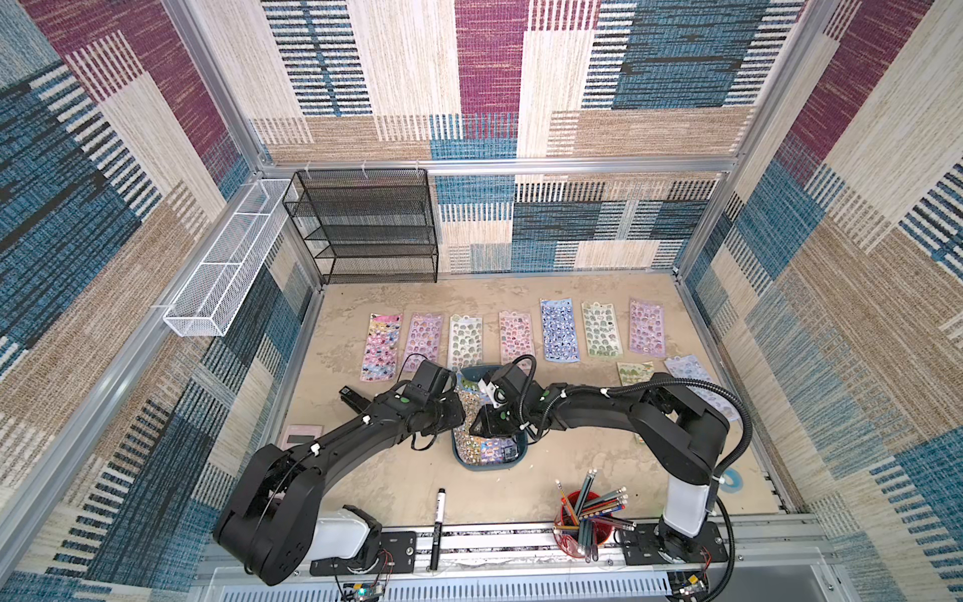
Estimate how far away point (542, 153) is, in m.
0.95
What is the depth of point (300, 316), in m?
1.17
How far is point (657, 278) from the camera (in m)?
1.23
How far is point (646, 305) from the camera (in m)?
1.14
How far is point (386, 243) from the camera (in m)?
1.16
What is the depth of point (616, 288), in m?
1.20
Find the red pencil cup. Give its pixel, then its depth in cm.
(584, 522), 72.4 cm
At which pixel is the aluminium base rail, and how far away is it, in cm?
(530, 555), 75.1 cm
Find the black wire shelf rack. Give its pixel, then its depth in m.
(355, 226), 1.121 m
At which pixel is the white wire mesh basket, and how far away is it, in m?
(213, 295), 0.728 m
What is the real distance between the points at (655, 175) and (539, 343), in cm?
54.5
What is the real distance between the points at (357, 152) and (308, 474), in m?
0.77
